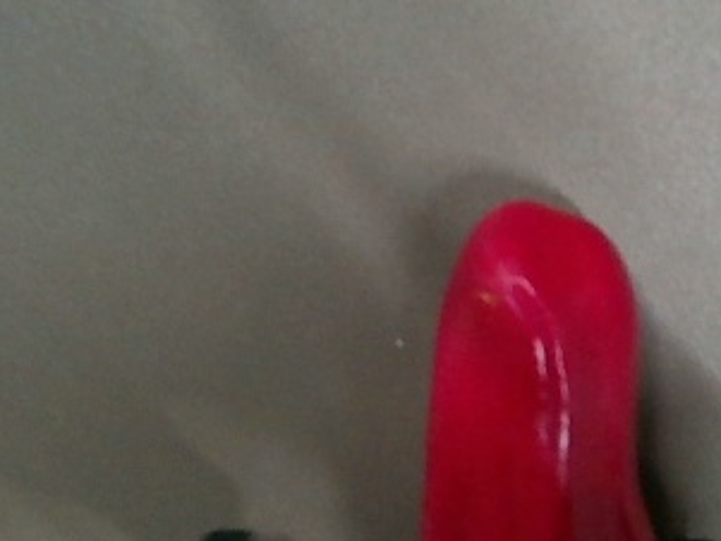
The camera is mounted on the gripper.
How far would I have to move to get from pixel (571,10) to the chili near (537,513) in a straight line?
7.0cm
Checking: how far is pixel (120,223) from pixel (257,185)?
2.2cm
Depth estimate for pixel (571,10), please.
12.9cm
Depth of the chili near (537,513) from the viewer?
12.0cm
